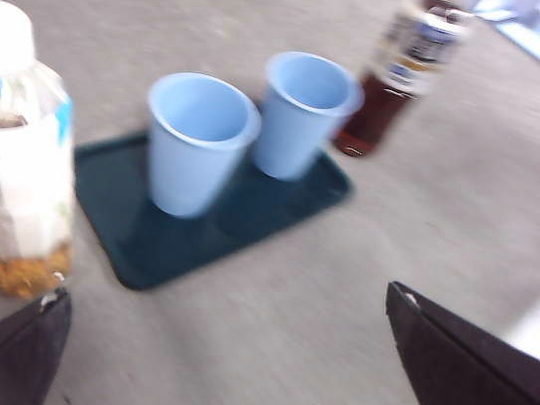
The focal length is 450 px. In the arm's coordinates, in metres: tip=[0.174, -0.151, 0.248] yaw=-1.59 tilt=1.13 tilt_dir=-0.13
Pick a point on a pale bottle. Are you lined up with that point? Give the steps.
Pale bottle: at (5, 149)
Going straight down, the gripper lands: below the picture
Offset right in the picture ≈ -0.103 m
Offset up in the picture ≈ 0.110 m
Picture right, in the arm's axes = (cos(yaw), sin(yaw)) = (cos(-1.59), sin(-1.59)) = (-0.019, -1.000)
Picture up, in the arm's axes = (-sin(yaw), cos(yaw)) = (1.000, -0.019)
Move = offset right × picture right + offset up × picture up = -0.103 × (-0.019, -1.000) + 0.110 × (1.000, -0.019) = (0.112, 0.101) m
Goal = tip + move = (0.174, -0.151) + (0.112, 0.101) = (0.286, -0.050) m
Length of the move = √(0.112² + 0.101²) = 0.151 m
Lined up (within 0.02 m)? 0.151 ≥ 0.02, so no
